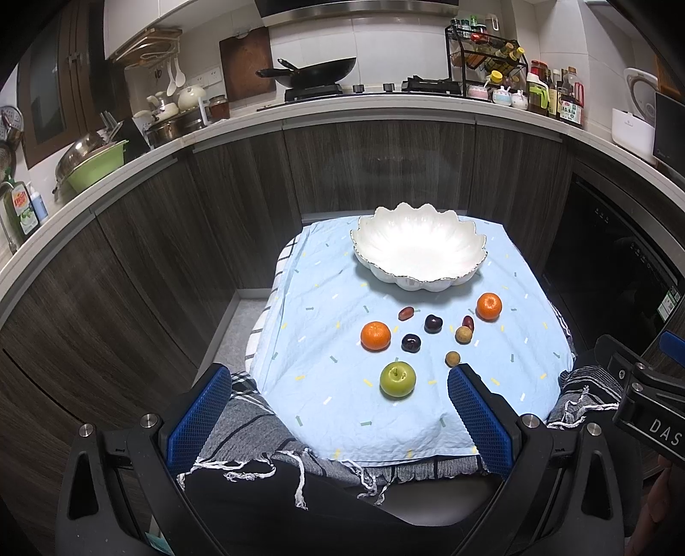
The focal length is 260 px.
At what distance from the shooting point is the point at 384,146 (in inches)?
27.71

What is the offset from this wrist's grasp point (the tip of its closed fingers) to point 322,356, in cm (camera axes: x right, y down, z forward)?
(-2.7, 6.9, 27.3)

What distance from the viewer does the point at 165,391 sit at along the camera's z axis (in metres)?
0.659

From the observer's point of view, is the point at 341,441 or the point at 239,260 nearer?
the point at 341,441

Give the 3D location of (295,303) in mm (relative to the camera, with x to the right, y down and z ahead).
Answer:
(-83, 24, 496)

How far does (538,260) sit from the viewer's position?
0.879m

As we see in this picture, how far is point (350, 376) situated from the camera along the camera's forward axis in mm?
374

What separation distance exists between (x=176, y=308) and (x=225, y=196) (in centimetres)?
43.4

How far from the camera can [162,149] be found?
602 millimetres

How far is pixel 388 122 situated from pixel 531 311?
62.7cm

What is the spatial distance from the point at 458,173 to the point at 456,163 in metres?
0.035

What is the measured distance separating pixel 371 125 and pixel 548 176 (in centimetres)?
65.5

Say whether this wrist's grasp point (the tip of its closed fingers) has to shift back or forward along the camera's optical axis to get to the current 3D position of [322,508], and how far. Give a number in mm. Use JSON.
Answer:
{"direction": "forward", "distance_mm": 53}

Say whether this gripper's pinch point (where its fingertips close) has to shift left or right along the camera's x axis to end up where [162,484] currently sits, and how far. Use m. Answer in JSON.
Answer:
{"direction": "left", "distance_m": 0.043}

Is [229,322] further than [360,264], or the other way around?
[229,322]

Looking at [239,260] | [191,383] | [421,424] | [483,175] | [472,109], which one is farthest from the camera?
[239,260]

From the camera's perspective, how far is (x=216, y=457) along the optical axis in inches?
8.30

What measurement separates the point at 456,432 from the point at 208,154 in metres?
1.003

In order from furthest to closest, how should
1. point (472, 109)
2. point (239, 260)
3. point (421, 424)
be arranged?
1. point (239, 260)
2. point (472, 109)
3. point (421, 424)

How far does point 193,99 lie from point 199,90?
0.075 meters

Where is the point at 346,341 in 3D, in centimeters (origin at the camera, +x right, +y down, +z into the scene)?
(1.2, 8.2, 42.1)

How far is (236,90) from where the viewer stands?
97.0 cm

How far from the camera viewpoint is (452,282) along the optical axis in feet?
1.424

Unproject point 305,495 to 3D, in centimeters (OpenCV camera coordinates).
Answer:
(-3.2, 19.5, 19.4)

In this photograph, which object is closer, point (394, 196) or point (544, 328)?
point (544, 328)

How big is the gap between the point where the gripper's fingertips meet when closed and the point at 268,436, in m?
0.208

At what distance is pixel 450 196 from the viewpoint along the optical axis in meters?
0.790
